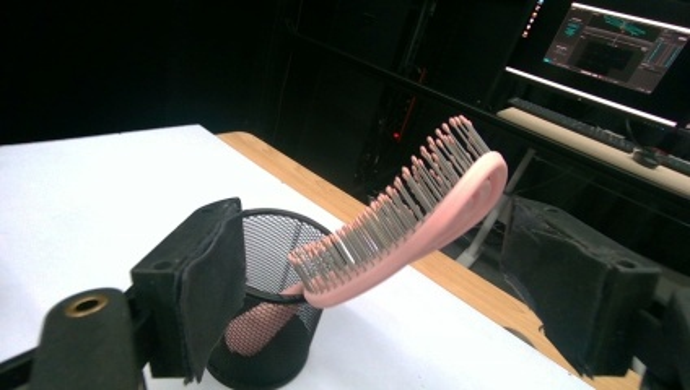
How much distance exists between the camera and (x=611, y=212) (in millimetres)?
1464

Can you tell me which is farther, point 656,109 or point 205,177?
point 656,109

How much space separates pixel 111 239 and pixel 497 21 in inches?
61.53

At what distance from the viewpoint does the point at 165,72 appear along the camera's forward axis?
3.940 feet

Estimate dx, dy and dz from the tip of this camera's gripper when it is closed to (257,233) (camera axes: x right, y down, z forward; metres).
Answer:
(-0.073, 0.022, 0.149)

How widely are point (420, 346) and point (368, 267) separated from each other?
212mm

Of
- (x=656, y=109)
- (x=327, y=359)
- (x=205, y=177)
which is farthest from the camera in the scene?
(x=656, y=109)

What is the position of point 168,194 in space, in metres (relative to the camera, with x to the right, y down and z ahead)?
(-0.202, -0.001, 0.406)

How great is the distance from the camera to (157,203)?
15.18 inches

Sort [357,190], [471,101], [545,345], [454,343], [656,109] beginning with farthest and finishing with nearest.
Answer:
[357,190] > [471,101] > [656,109] > [545,345] > [454,343]

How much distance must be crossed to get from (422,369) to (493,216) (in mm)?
1410

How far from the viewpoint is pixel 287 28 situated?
1273mm

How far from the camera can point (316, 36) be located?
1.41m

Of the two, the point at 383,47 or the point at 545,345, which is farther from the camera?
the point at 383,47

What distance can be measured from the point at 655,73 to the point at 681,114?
0.526 ft

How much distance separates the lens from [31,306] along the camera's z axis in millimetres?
251

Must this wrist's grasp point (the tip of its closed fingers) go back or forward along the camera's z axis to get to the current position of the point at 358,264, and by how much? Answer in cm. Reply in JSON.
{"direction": "forward", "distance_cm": 4.0}

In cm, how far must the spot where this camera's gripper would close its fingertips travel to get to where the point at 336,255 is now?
5.8

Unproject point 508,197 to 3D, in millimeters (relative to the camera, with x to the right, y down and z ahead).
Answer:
(708, 11, 1522)

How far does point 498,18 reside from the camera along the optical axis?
1415 mm

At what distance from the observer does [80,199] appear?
1.171ft

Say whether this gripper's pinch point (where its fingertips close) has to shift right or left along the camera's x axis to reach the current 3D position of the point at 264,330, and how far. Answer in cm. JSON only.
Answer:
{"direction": "left", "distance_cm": 5.7}

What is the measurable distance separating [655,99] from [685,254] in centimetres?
61.9

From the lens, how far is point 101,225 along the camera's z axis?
336 mm

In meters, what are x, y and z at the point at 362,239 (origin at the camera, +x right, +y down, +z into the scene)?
(0.008, 0.019, 0.154)

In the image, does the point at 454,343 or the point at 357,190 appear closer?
the point at 454,343

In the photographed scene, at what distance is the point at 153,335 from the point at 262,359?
0.19m
